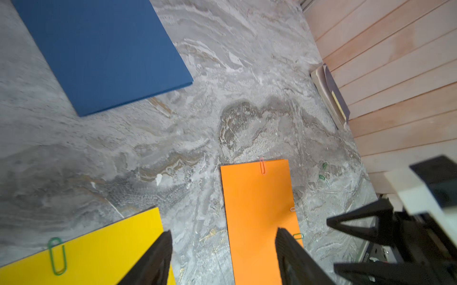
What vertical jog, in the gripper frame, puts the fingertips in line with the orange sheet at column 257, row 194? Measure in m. 0.100m down.
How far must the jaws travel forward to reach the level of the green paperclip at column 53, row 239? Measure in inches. 1.1in.
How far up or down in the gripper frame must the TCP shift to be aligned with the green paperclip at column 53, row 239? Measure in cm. 4.3cm down.
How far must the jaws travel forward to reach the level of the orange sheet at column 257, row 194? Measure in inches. 5.5in.
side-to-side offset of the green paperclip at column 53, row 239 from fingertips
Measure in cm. 14.9cm left.
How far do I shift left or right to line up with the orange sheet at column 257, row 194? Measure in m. 0.055m right.
